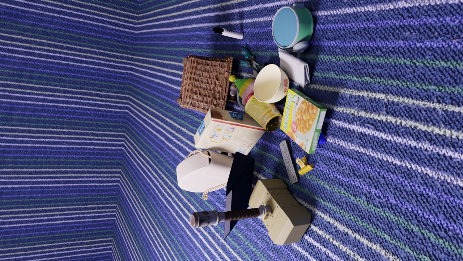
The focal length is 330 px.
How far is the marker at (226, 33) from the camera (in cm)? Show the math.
Opposite edges: (213, 28), (243, 37)
Real span across the line of sight ≈ 12.1 cm
Apparent span = sqrt((243 - 213)^2 + (37 - 28)^2) = 31 px
Depth = focal length * real span / apparent span = 330 * 12.1 / 31 = 128.8 cm
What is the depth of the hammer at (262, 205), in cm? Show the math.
Opposite edges: (190, 215), (301, 238)
Real span across the line of sight ≈ 31.5 cm
Apparent span = sqrt((301 - 190)^2 + (238 - 215)^2) = 113 px
Depth = focal length * real span / apparent span = 330 * 31.5 / 113 = 92.0 cm
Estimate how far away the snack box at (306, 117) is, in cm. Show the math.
Opposite edges: (289, 88), (313, 153)
Real span across the line of sight ≈ 19.5 cm
Apparent span = sqrt((313 - 289)^2 + (153 - 88)^2) = 69 px
Depth = focal length * real span / apparent span = 330 * 19.5 / 69 = 93.3 cm
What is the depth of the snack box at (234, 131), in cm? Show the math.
Opposite edges: (199, 126), (263, 135)
Real span across the line of sight ≈ 22.1 cm
Apparent span = sqrt((263 - 199)^2 + (135 - 126)^2) = 65 px
Depth = focal length * real span / apparent span = 330 * 22.1 / 65 = 112.2 cm
